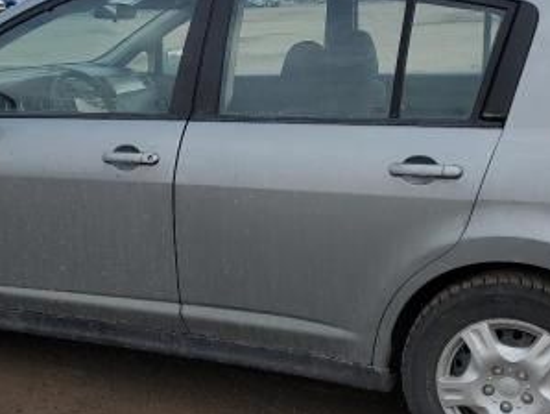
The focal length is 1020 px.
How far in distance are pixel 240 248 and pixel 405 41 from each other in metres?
0.93

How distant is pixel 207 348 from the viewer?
3889mm

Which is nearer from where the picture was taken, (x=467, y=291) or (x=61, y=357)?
(x=467, y=291)

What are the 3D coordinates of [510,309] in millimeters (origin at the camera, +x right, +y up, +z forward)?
(764, -332, 3307)

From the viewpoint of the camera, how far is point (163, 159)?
377 cm

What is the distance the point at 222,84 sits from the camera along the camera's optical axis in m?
3.78

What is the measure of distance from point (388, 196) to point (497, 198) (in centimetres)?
36

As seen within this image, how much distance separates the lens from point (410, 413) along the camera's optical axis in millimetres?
3719

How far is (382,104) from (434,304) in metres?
0.71

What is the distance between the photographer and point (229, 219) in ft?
12.0

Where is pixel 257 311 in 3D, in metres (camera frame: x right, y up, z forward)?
(-0.06, -0.38, 3.74)

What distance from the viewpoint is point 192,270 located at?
3.80m

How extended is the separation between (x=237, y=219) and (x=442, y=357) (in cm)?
87

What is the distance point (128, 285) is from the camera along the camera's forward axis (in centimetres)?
394

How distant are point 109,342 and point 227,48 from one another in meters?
1.27

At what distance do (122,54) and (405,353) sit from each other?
1.65m

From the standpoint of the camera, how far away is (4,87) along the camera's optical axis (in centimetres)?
424

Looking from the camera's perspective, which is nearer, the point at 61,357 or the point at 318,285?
the point at 318,285

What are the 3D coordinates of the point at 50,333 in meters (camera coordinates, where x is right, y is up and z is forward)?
(-0.92, -0.52, 4.21)

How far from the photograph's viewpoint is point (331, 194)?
3.48 meters

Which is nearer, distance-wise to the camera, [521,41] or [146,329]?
[521,41]
